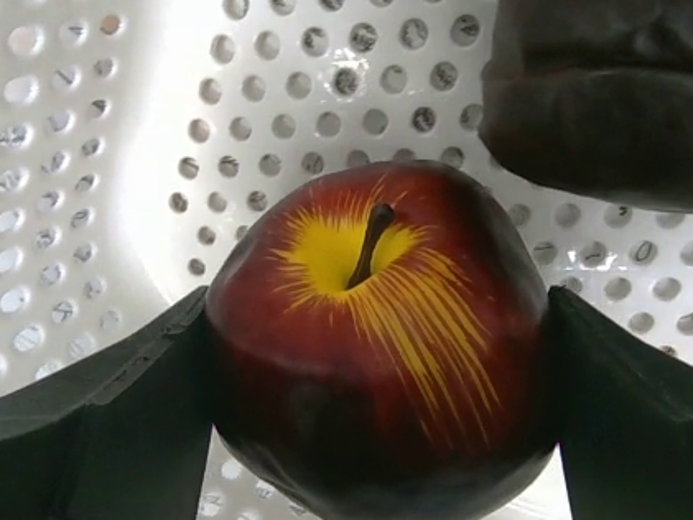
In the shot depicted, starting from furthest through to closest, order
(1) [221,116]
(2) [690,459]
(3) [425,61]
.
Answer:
(1) [221,116], (3) [425,61], (2) [690,459]

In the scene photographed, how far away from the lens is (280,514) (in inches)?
7.44

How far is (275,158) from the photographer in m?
0.17

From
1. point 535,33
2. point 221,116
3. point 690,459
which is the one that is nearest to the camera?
point 690,459

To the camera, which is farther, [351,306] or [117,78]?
[117,78]

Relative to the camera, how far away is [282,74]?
160 millimetres

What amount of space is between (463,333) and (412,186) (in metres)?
0.03

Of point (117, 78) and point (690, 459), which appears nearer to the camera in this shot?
point (690, 459)

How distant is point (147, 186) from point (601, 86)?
13.1cm

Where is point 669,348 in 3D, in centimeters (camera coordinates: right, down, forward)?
(8.6, 2.4, 16.7)

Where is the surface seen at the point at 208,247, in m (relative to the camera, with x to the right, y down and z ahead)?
(-0.040, -0.004, 0.191)

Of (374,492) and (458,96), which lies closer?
(374,492)

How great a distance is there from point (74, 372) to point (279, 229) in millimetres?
46

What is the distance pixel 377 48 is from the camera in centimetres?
15.1

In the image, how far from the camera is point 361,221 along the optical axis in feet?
0.40

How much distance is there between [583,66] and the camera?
3.81 inches

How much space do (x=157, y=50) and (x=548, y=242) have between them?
0.11 meters

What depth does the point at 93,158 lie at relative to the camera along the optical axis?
0.17 metres

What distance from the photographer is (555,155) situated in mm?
105

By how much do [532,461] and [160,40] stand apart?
0.424 feet

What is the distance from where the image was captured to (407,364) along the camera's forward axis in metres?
0.10

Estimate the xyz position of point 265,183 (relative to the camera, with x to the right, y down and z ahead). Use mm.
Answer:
(-22, -21, 176)

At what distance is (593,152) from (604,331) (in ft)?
0.10
